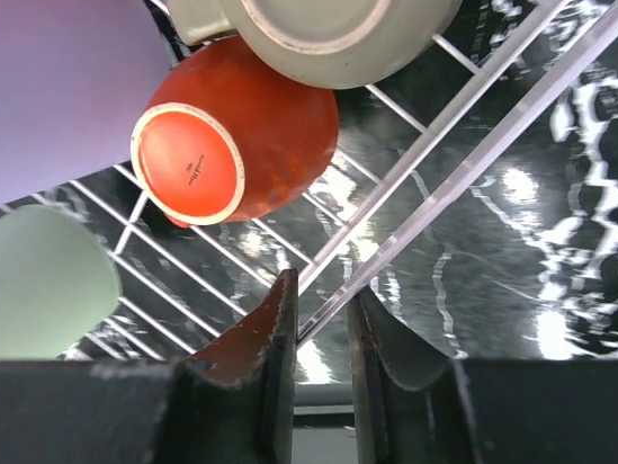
Query: What's the camera depth reading for the beige-grey cup located at (337,6)? Report lengths in cm.
Result: 9.3 cm.
Query: What's the distance to the point at (609,171) from the camera position? Report lengths in cm.
Result: 18.6 cm.
Query: Can you tell if the orange cup located at (235,135) is closer to the camera than the point at (419,301)? Write 1 for yes and 0 for no.
Result: 1
Query: Tell me the distance from the viewpoint to the point at (234,384). Report lengths in cm.
Result: 6.2 cm.
Query: For this photo, is the point at (35,256) or the point at (109,158) closer to the camera?
Result: The point at (109,158).
Query: How far away from the viewer does the point at (493,53) sit? Report lengths in cm.
Result: 17.9 cm.
